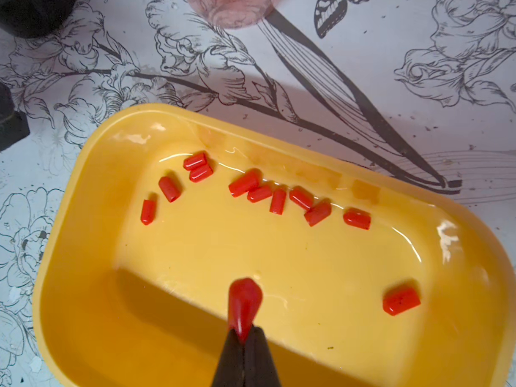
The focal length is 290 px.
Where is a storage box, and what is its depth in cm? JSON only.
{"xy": [65, 241], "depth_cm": 17.7}
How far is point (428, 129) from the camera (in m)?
0.21
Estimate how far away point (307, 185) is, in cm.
20.9
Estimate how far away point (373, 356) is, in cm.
19.8
